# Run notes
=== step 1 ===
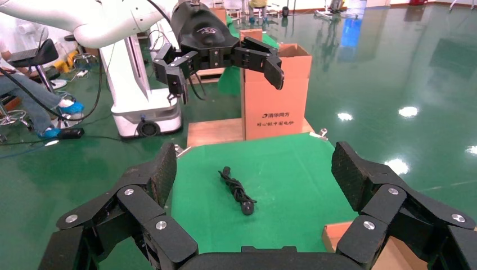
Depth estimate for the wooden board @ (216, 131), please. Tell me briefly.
Estimated at 2.05 m.

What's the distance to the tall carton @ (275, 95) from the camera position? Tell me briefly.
About 1.36 m from the camera.

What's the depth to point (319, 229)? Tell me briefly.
0.62 m or so.

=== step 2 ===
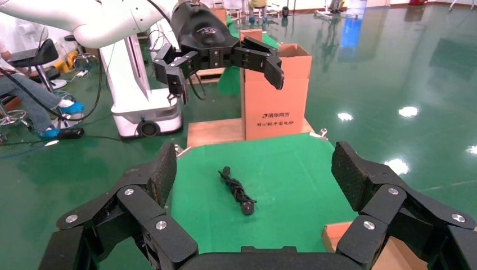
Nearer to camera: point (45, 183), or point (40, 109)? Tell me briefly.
Point (45, 183), it seems.

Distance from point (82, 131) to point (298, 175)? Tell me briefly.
Estimated: 2.12 m.

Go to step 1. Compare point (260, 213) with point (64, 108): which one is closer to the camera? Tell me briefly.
Pretty sure it's point (260, 213).

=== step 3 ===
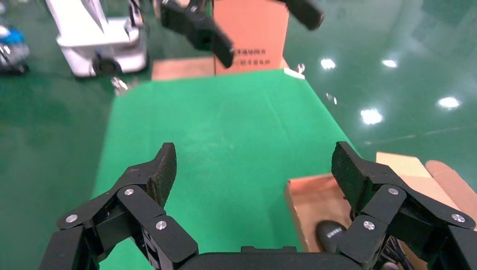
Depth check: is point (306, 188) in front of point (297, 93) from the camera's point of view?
yes

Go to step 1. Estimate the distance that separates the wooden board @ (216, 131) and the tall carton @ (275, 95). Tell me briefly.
I get 0.81 m.

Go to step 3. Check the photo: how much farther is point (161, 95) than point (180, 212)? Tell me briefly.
It's 0.24 m deeper.

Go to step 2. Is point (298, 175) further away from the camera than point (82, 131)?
no

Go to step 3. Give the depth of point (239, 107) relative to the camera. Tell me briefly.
Looks like 0.66 m.

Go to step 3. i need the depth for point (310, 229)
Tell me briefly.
Maybe 0.44 m.

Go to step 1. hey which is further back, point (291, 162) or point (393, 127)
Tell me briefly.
It's point (393, 127).

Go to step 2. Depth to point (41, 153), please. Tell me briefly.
2.02 m, roughly.

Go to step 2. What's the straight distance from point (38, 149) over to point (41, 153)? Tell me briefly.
Straight line: 0.07 m.

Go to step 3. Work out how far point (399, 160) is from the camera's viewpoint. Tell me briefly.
About 0.54 m from the camera.

